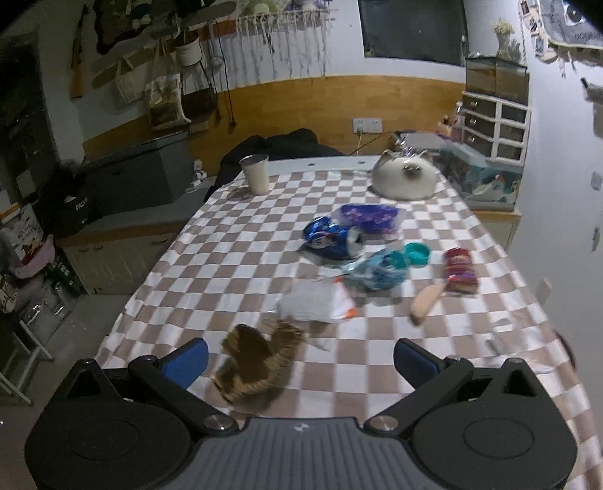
Operator: Need depth of the blue shiny can from the camera. In cm, please. Leave out the unit.
Robot: 46.3
Operator: I'm curious how wide the blue shiny can is. In cm, please. Leave out the unit.
Robot: 6.2
Operator: The blue shiny can length (cm)? Leave out the unit.
Robot: 10.8
